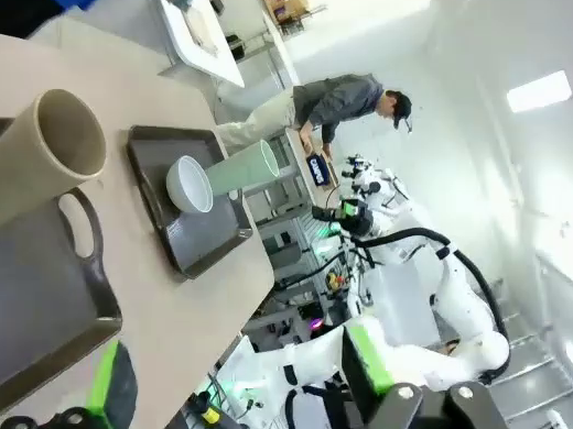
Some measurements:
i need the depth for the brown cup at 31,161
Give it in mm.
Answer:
264 millimetres.
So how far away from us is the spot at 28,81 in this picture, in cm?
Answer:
45.3 centimetres.
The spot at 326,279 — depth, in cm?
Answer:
249.5 centimetres.
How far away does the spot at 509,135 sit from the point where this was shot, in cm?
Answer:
320.7 centimetres.
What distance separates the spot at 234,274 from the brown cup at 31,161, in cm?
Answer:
65.0 centimetres.
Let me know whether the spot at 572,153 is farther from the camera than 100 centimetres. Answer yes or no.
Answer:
Yes.
